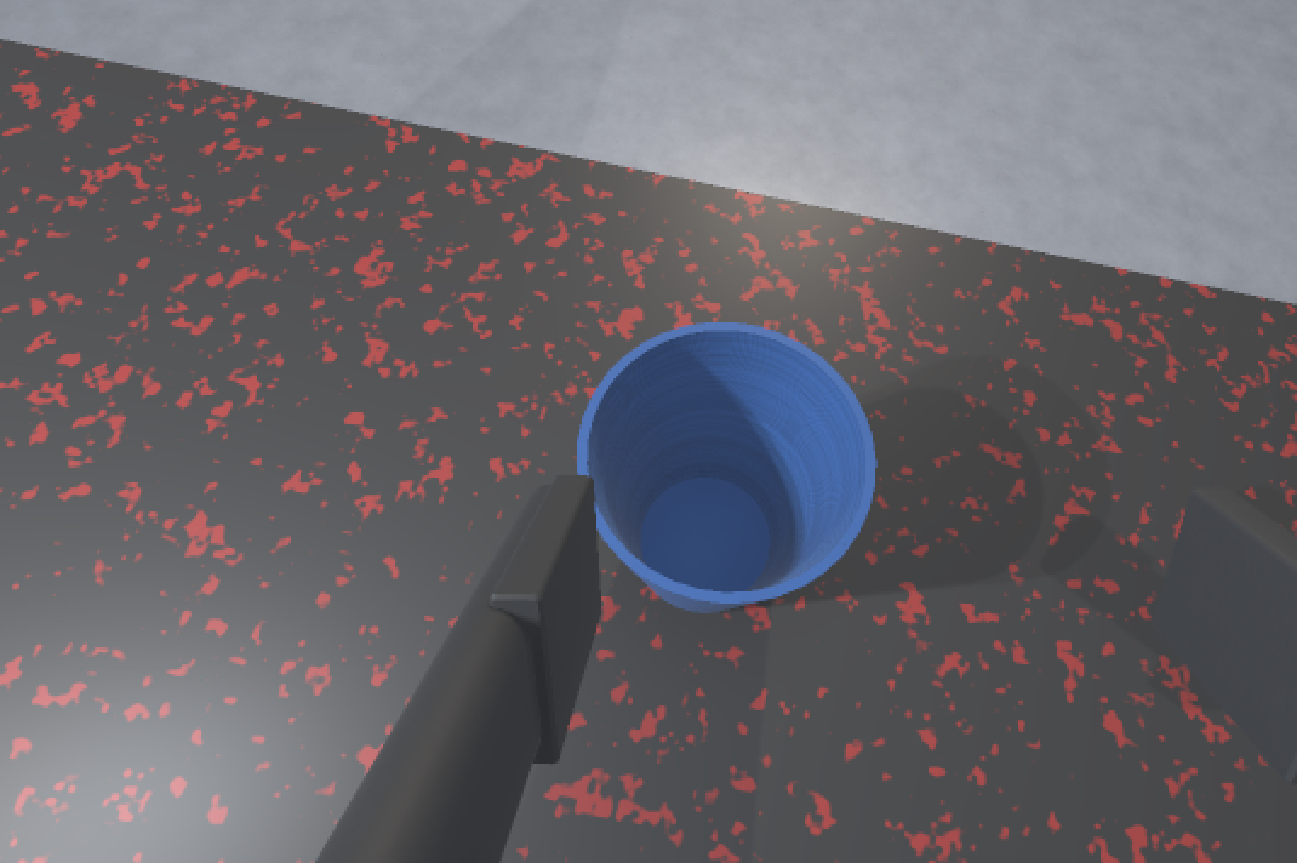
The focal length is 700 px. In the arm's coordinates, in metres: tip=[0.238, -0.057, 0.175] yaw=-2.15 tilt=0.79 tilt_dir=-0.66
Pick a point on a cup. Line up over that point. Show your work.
Cup: at (726, 464)
Going straight down, the gripper lands at: (744, 657)
Error right in the image ~ -0.011 m
Error up in the image ~ 0.077 m
Image right, in the arm's axes = (cos(yaw), sin(yaw)) = (cos(-2.15), sin(-2.15)) = (-0.547, -0.837)
Image up, in the arm's axes = (-sin(yaw), cos(yaw)) = (0.837, -0.547)
Move = error right * image right + error up * image up = -0.011 * (-0.547, -0.837) + 0.077 * (0.837, -0.547) = (0.070, -0.033) m
New position = tip + move = (0.238, -0.057) + (0.070, -0.033) = (0.308, -0.090) m
Length of the move = sqrt(0.070**2 + (-0.033)**2) = 0.077 m
Lined up before the move (within 0.02 m)? 0.077 >= 0.02, so no
